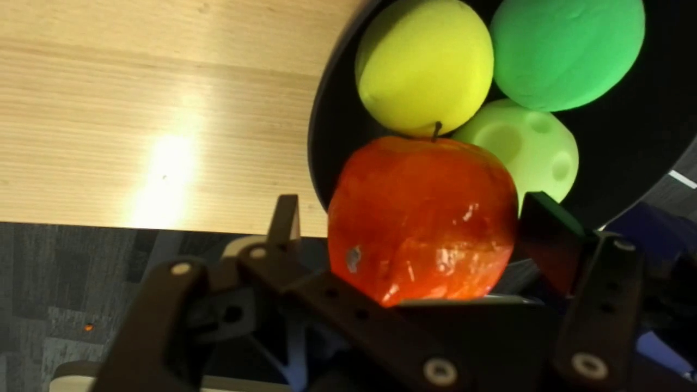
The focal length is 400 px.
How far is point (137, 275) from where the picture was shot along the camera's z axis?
1.642 metres

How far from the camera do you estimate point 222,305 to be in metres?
0.104

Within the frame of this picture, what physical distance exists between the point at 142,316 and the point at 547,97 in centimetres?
17.0

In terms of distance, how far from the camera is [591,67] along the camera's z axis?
15.8cm

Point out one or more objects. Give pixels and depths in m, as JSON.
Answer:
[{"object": "pale green dimpled ball", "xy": [529, 149], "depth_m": 0.188}, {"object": "green round toy", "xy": [566, 49], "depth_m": 0.156}, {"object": "yellow round toy", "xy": [427, 71], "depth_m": 0.158}]

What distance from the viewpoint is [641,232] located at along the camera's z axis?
5.010ft

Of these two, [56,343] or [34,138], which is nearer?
[34,138]

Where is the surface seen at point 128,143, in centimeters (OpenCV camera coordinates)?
(-12.6, -3.1, 22.8)

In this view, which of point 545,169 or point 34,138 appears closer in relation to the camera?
point 545,169

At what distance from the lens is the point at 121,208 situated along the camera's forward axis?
0.259 m

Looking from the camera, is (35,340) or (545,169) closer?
(545,169)

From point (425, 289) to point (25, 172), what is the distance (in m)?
0.241

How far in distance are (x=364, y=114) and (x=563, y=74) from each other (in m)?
0.095

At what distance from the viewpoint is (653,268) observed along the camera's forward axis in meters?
0.113

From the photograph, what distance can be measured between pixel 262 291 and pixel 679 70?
208 mm

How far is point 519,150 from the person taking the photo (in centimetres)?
18.9

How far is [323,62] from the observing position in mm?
208

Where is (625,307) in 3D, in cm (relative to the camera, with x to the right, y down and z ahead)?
(5.7, 2.2, 8.2)
